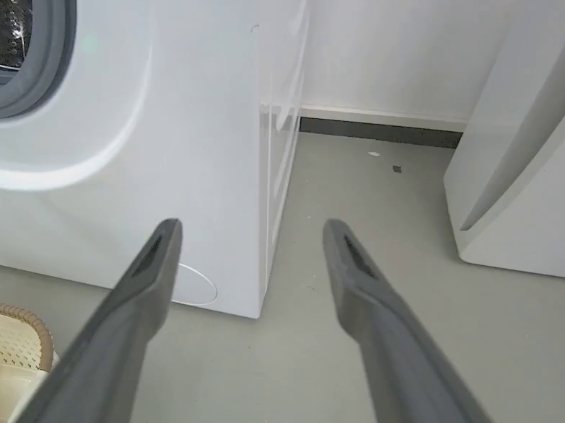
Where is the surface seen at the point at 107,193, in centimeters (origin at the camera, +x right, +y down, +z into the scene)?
(-18.0, -1.9, 35.0)

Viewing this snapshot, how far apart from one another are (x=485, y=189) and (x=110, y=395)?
581mm

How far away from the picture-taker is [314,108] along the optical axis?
2.727 feet

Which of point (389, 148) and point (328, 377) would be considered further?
point (389, 148)

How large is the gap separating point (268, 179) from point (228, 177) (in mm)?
67

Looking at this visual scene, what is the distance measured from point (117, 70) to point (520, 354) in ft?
2.006

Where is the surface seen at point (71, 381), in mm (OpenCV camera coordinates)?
(-37, 30, 59)

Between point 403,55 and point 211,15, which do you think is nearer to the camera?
point 211,15

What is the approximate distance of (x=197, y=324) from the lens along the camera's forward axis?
1.704 ft

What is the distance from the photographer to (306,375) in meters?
0.483

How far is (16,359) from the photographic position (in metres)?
0.434

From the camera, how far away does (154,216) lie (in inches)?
14.36

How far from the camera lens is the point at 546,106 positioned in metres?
0.433

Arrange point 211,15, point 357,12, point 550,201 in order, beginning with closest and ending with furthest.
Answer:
point 211,15 < point 550,201 < point 357,12

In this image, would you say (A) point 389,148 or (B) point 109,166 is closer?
(B) point 109,166

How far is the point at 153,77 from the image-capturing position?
0.247 metres

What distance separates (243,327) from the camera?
20.54 inches

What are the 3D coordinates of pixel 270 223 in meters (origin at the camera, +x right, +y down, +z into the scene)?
(-0.016, 0.014, 0.444)

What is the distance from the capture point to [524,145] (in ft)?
1.559

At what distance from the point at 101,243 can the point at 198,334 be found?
0.637 feet

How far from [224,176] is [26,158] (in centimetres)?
23.6

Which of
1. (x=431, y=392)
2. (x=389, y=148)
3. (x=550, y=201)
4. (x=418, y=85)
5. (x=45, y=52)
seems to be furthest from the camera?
(x=389, y=148)

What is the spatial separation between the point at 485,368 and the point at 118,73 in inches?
22.44
